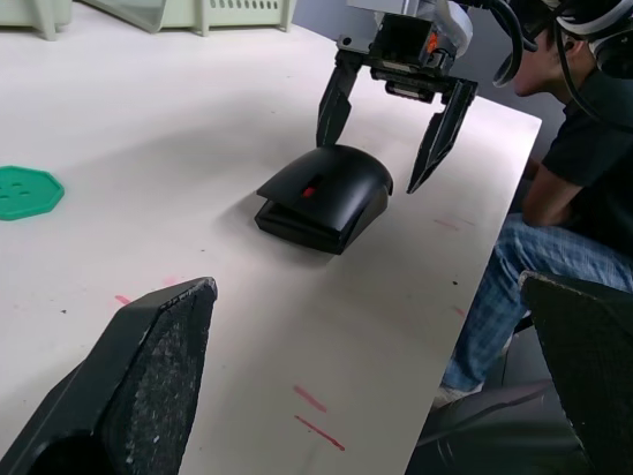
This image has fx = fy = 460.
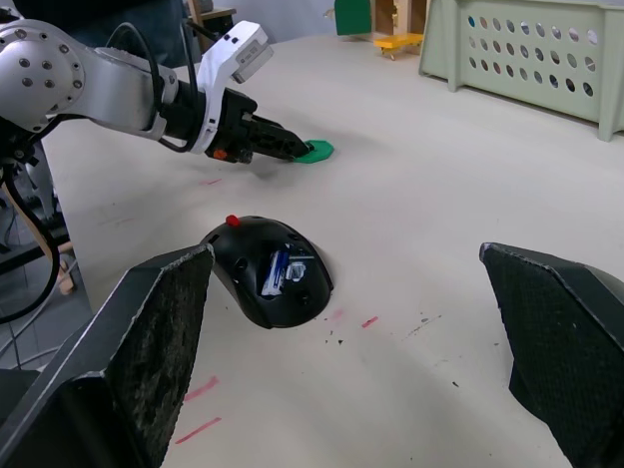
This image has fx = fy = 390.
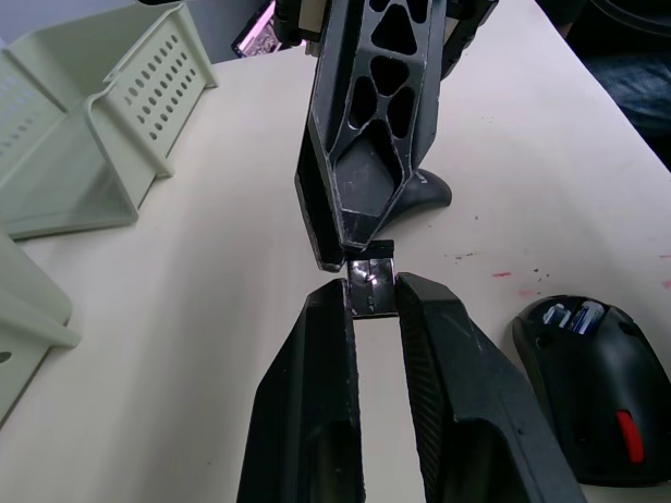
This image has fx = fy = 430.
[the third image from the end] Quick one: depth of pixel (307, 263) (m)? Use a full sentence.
Measured from the camera, pixel (307, 263) is 0.246m away.

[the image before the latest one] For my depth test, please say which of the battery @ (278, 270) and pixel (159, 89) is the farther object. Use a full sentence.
Between the battery @ (278, 270) and pixel (159, 89), the greater distance from the camera belongs to pixel (159, 89).

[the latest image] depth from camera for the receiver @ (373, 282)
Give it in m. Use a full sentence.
The camera sees the receiver @ (373, 282) at a depth of 0.095m.

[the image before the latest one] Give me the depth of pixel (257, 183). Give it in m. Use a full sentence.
Relative to the camera, pixel (257, 183) sits at a depth of 0.373m.

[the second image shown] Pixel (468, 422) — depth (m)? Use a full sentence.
Seen from the camera, pixel (468, 422) lies at a depth of 0.176m.

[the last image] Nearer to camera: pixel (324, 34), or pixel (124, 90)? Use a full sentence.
Between pixel (324, 34) and pixel (124, 90), the one closer to the camera is pixel (324, 34).

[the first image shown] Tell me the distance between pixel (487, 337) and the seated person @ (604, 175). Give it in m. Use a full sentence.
In the real scene, pixel (487, 337) and the seated person @ (604, 175) are separated by 0.426m, point to point.

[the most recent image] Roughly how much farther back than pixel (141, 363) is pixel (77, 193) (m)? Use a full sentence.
The extra depth of pixel (77, 193) over pixel (141, 363) is 0.163m.

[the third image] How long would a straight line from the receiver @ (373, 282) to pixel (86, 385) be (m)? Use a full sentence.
The Euclidean distance from the receiver @ (373, 282) to pixel (86, 385) measures 0.286m.

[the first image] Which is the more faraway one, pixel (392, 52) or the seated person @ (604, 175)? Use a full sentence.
Between pixel (392, 52) and the seated person @ (604, 175), the greater distance from the camera belongs to the seated person @ (604, 175).

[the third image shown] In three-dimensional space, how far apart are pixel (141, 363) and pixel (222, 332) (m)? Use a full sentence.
The distance separating pixel (141, 363) and pixel (222, 332) is roughly 0.061m.

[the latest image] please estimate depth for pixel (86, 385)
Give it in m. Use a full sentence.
In camera coordinates, pixel (86, 385) has a depth of 0.297m.

